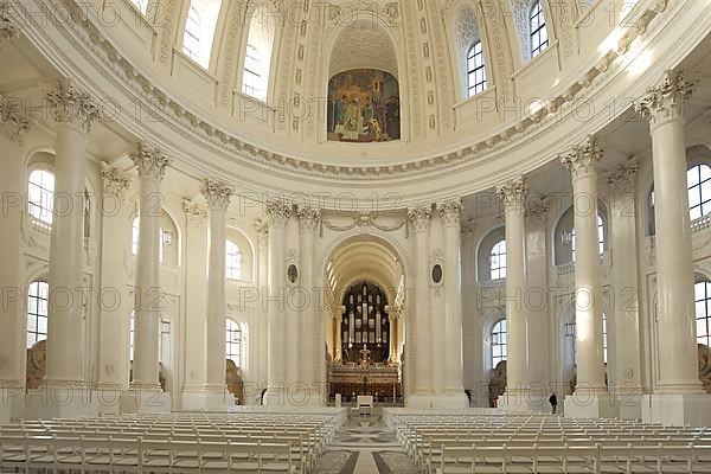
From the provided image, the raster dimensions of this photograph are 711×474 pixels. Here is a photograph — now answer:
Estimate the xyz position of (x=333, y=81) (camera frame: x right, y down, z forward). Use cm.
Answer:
(-115, -820, 4188)

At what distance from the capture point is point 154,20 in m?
29.8

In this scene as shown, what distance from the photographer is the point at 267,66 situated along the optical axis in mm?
37656

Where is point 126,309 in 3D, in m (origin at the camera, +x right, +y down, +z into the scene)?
(-9.19, 2.92, 31.89)

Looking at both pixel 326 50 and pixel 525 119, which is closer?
pixel 525 119

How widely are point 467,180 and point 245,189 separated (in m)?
9.88

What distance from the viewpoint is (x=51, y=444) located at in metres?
11.2

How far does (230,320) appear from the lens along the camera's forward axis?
39.5 metres

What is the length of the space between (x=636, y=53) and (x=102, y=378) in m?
21.7

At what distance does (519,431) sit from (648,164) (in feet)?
60.7

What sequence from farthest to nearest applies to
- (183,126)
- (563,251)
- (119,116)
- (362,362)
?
(362,362) → (563,251) → (183,126) → (119,116)

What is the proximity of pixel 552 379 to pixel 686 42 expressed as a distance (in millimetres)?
18977

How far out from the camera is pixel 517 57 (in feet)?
111

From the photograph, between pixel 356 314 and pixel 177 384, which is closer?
pixel 177 384

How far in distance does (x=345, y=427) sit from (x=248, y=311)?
10590mm

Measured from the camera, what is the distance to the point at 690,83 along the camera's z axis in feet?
72.2

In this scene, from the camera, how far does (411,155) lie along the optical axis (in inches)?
1510

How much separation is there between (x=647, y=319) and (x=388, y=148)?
51.0 ft

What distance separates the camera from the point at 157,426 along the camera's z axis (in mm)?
15109

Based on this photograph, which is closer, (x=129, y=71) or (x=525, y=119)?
(x=129, y=71)

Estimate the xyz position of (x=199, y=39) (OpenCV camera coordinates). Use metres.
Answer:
(-6.72, -8.51, 34.31)

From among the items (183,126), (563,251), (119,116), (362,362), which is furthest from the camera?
(362,362)

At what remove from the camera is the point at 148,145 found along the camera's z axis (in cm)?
2825
